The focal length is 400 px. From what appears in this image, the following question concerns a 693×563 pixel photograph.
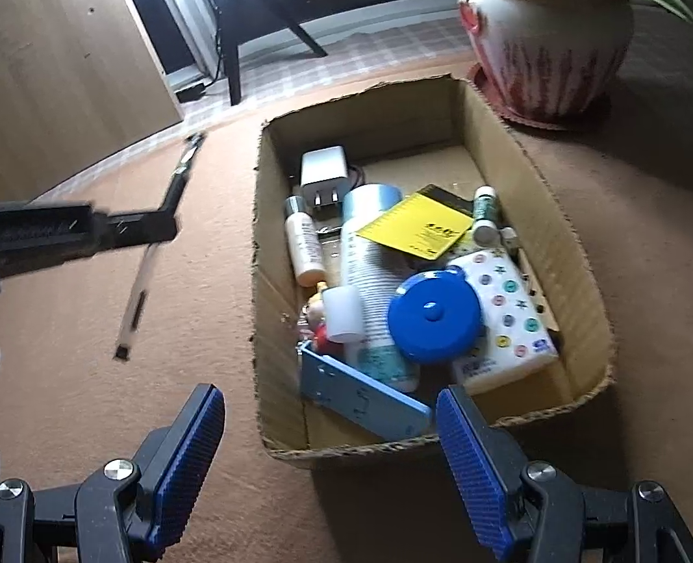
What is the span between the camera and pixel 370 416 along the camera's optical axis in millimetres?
191

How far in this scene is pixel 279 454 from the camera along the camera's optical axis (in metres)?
0.15

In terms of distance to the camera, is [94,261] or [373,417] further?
[94,261]

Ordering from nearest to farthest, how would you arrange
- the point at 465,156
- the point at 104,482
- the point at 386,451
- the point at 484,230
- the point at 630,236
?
1. the point at 104,482
2. the point at 386,451
3. the point at 484,230
4. the point at 630,236
5. the point at 465,156

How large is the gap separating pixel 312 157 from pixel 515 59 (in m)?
0.18

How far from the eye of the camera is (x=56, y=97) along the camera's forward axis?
439mm

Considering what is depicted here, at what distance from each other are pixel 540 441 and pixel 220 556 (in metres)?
0.19

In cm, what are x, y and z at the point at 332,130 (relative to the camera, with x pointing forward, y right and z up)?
(31.1, -1.0, 12.3)

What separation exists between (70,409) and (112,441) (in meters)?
0.06

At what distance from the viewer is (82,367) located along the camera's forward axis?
0.28 m

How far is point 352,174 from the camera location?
307 millimetres

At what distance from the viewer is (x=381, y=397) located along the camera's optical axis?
0.18 metres

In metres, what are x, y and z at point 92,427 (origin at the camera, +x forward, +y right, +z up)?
(0.248, -0.195, -0.113)

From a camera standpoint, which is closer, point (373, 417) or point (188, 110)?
point (373, 417)

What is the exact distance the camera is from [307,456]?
0.15m

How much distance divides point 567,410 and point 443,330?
68 mm

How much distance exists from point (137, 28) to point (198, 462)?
0.53 m

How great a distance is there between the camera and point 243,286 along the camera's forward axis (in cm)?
28.7

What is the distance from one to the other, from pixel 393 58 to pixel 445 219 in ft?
1.02

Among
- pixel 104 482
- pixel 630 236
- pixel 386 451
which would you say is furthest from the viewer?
pixel 630 236

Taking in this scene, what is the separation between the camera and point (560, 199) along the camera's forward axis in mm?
265

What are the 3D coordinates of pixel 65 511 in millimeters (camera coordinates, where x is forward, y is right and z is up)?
(57, -58, -48)

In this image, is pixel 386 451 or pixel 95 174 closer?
pixel 386 451
